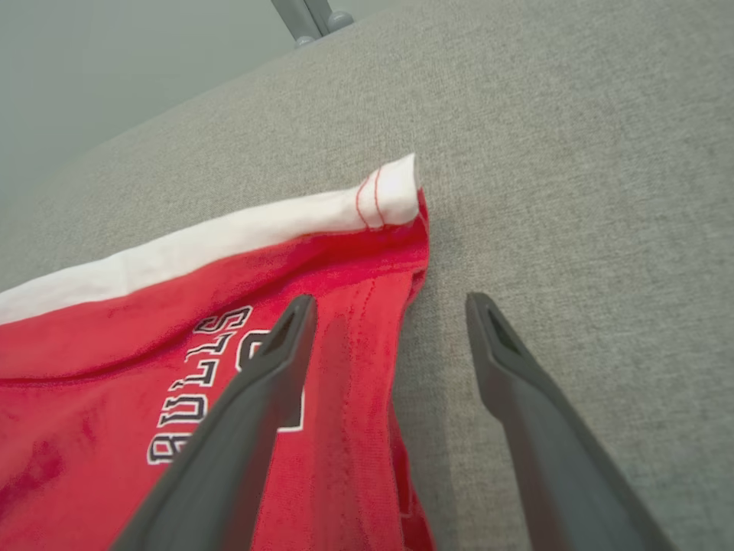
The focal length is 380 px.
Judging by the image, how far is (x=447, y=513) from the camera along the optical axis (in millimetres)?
101

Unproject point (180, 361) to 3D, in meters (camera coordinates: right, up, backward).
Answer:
(-0.072, -0.033, -0.146)

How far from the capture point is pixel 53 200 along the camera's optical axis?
312 mm

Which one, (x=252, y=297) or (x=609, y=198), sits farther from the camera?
(x=252, y=297)

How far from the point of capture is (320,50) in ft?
0.83

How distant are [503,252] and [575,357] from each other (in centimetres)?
4.0

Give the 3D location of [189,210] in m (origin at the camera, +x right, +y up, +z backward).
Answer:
(-0.098, 0.036, -0.210)

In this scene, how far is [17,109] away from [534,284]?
0.85m

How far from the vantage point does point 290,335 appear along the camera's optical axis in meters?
0.09

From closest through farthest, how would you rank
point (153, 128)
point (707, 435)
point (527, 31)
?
point (707, 435), point (527, 31), point (153, 128)

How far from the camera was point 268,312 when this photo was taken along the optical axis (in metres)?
0.14

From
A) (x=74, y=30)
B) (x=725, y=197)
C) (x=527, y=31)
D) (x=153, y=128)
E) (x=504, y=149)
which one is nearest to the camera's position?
(x=725, y=197)

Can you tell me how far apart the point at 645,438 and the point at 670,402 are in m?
0.01

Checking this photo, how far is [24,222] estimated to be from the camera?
1.039 ft

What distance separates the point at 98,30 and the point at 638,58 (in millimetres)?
666

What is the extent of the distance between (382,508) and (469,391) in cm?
4.0

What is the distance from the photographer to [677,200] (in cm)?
11.1

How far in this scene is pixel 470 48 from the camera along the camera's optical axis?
0.18m

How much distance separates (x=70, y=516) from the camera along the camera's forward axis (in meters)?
0.13

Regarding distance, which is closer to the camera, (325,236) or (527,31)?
(325,236)

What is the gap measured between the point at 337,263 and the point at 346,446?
0.06 metres

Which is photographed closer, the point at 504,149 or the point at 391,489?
the point at 391,489

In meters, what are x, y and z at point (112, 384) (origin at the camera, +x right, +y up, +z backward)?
(-0.101, -0.043, -0.150)
